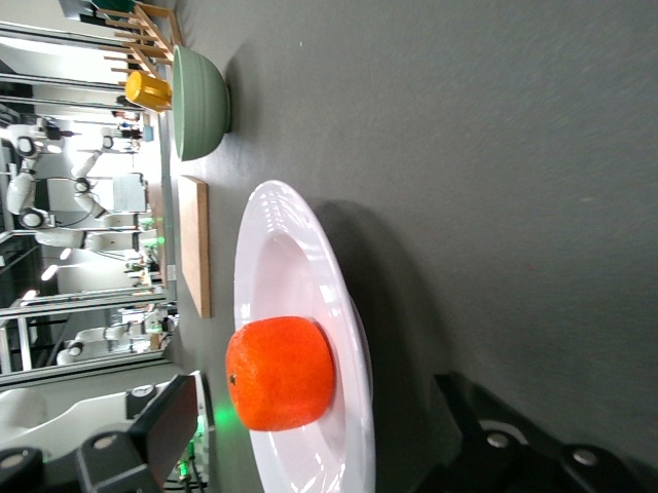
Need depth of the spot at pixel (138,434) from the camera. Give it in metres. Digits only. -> 0.115
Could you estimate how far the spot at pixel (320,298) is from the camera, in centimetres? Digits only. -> 24.1
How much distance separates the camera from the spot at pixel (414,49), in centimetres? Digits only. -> 16.2
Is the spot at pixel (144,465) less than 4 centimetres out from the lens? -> Nope
